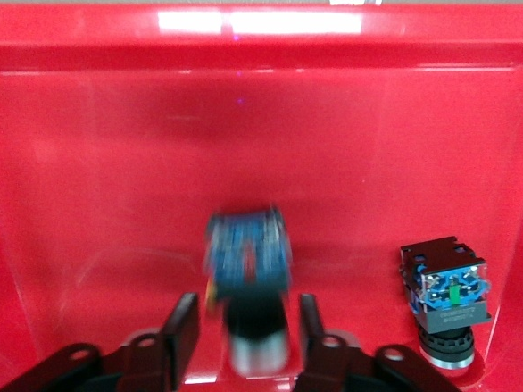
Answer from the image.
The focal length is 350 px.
How far apart sideways are the gripper tips and the red tray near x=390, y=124, and in what direction?
7.2 cm to the right
I'd like to know the vertical offset, gripper frame, from my fingers' line to the red tray.
9.0 cm up
Along the gripper's forward direction, how far do the fingertips have left to the red tray?
2.0 cm
